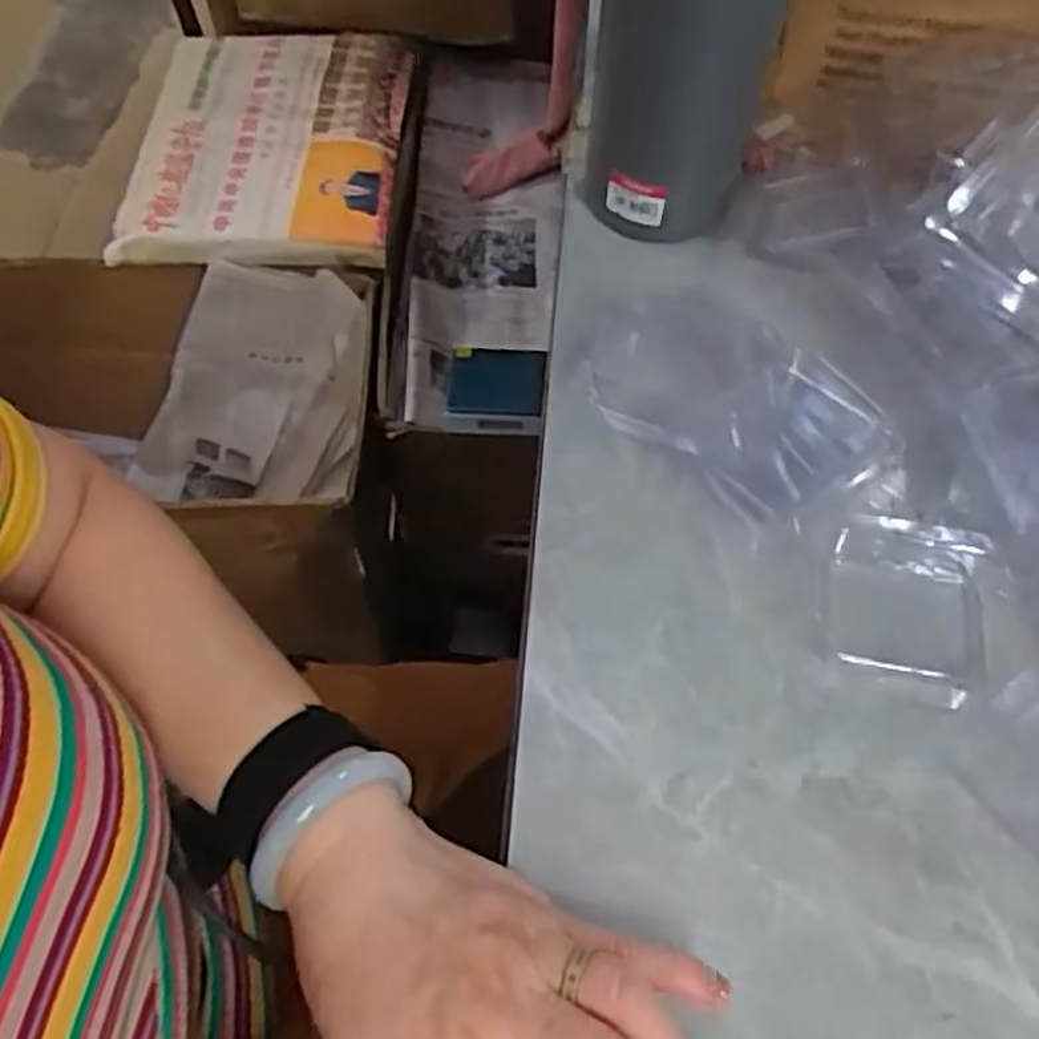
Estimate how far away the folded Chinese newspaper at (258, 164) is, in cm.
95.1
